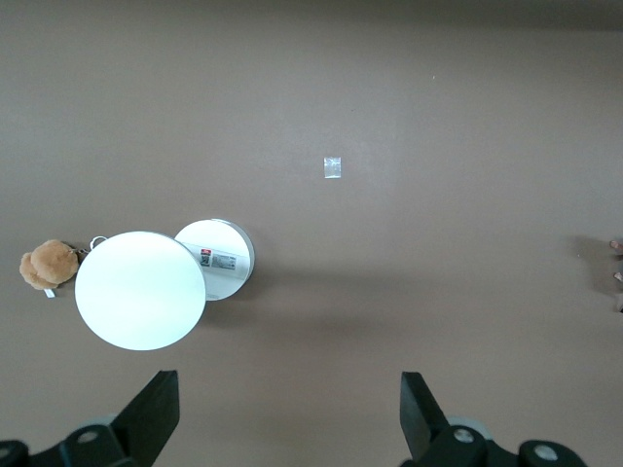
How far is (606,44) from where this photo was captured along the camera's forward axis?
21.06 inches

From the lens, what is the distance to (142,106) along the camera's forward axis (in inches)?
21.74

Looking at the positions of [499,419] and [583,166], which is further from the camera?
[499,419]

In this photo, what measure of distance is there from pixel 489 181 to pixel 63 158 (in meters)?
0.637

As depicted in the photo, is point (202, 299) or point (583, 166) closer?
point (202, 299)

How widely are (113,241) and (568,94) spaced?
62.5 cm

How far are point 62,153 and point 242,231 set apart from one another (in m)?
0.295

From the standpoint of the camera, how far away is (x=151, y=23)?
539 mm

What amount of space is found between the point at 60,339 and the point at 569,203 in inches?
31.99

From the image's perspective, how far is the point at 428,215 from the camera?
564mm

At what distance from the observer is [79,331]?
1.937 feet

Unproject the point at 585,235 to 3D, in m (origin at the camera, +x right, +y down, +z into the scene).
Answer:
(0.409, -0.003, 0.564)

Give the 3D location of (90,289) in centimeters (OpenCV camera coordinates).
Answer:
(-21.1, 4.9, 35.2)

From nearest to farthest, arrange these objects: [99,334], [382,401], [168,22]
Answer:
1. [99,334]
2. [168,22]
3. [382,401]

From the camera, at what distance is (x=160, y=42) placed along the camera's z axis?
21.33 inches

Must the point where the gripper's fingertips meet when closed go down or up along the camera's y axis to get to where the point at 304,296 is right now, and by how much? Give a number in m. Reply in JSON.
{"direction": "down", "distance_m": 0.027}

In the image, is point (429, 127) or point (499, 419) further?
point (499, 419)

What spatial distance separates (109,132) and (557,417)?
82.2cm

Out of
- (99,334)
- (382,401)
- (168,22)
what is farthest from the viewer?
(382,401)

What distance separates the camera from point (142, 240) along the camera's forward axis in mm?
353

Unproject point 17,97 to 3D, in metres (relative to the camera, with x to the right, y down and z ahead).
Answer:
(-0.439, -0.207, 0.553)

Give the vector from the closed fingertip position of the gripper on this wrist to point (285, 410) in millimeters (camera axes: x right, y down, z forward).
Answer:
(-36, 213, 435)

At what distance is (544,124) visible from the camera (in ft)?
1.797

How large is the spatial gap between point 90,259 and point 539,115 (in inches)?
23.89

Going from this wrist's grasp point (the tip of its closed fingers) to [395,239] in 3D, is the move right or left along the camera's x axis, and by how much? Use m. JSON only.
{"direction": "right", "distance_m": 0.132}

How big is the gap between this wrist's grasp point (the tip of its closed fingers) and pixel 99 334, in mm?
278

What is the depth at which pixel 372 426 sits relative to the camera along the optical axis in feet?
1.970
